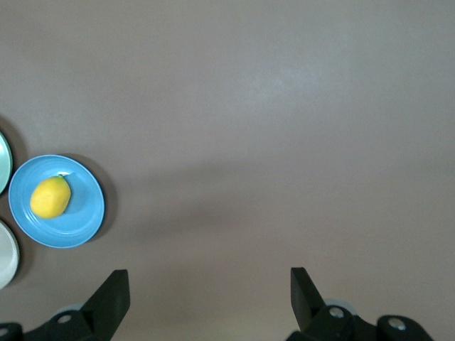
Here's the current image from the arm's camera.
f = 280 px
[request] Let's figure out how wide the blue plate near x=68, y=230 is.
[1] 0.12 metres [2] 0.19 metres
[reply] 2
